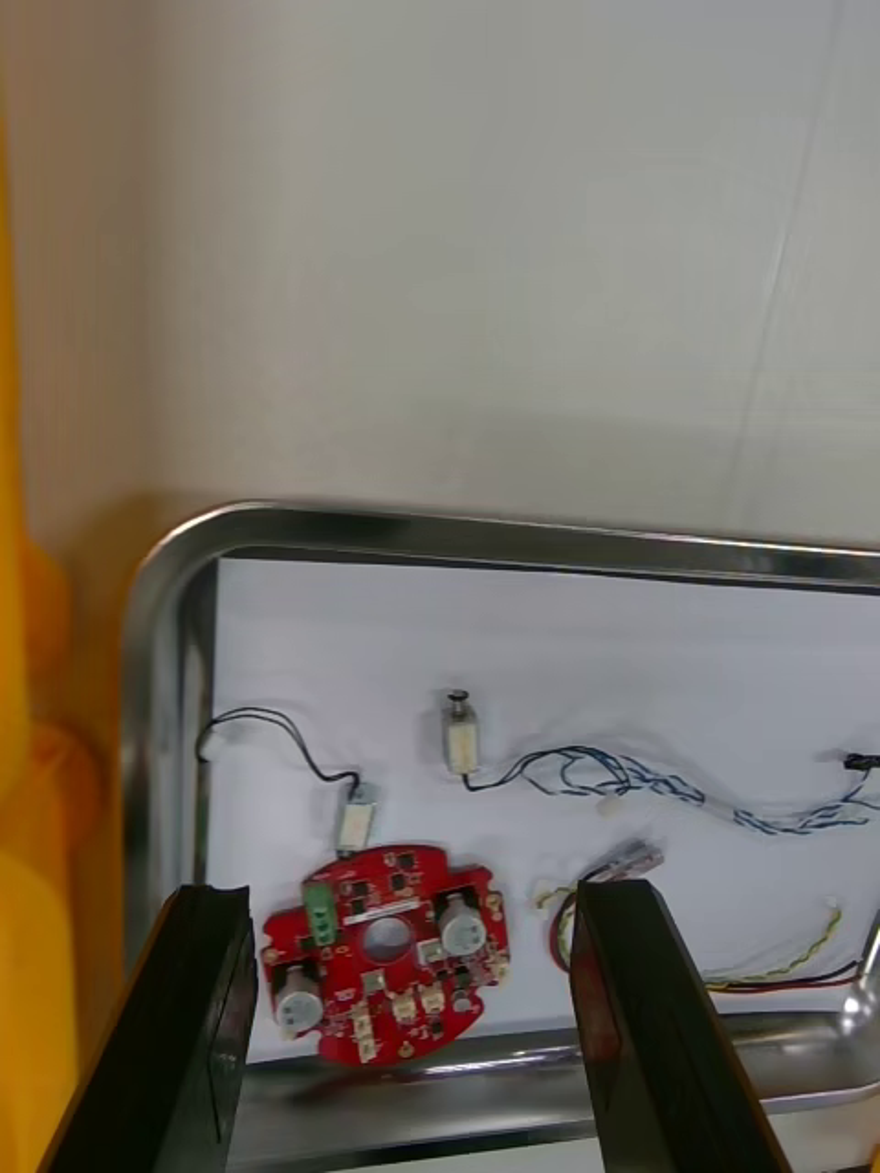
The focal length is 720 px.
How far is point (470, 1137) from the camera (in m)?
0.28
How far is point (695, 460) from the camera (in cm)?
24.0
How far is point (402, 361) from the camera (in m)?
0.21
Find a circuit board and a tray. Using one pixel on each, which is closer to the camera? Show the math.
Circuit board: pixel (402, 950), depth ≈ 27.0 cm
Tray: pixel (169, 625), depth ≈ 20.0 cm
Compare the depths: 20.0 < 27.0
Closer to the camera: tray
